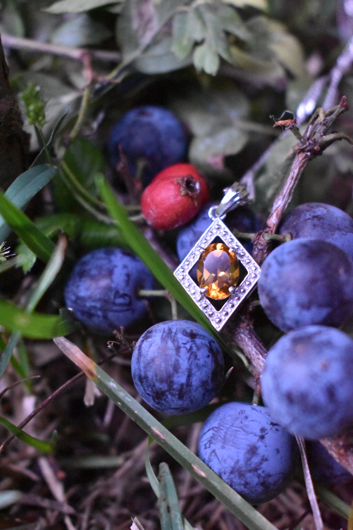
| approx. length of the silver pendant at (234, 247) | 2 centimetres |
